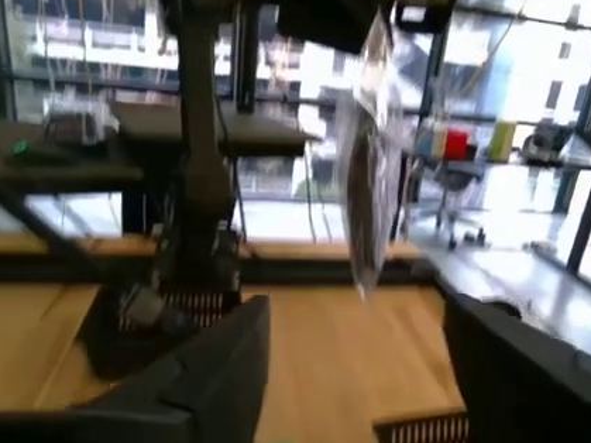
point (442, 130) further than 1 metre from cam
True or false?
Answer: True
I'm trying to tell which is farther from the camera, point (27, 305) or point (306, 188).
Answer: Point (306, 188)
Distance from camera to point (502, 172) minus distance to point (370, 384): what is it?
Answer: Approx. 3.21 metres
